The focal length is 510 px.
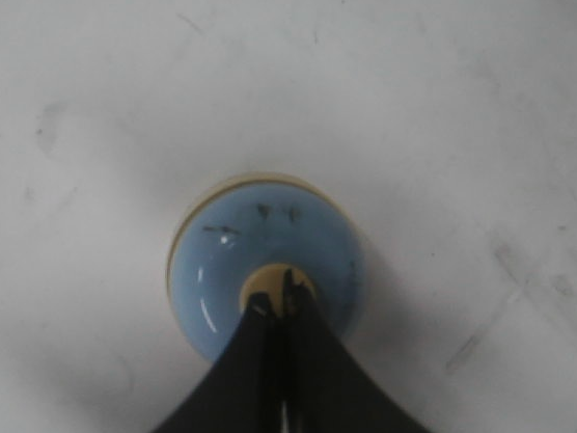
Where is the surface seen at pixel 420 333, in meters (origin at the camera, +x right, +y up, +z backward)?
(0.046, -0.041, -0.182)

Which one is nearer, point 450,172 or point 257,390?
point 257,390

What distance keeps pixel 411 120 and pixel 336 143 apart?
1.05 inches

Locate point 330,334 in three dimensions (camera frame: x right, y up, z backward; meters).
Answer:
(0.008, -0.021, -0.094)

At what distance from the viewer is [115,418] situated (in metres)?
0.171

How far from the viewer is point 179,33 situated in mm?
158

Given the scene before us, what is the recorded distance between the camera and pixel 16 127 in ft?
0.507

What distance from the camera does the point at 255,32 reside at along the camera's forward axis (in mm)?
161

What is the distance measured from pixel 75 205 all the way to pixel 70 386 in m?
0.059

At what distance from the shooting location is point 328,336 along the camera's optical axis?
3.65 inches

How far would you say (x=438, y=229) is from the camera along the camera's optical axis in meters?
0.178

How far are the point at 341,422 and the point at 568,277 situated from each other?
0.493ft

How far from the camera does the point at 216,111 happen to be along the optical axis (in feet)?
0.533

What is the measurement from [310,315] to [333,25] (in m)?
0.104

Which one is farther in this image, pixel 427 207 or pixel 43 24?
pixel 427 207

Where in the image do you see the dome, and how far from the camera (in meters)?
[254, 234], 0.145 meters

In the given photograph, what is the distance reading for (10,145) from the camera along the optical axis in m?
0.155

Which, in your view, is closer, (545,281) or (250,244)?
(250,244)
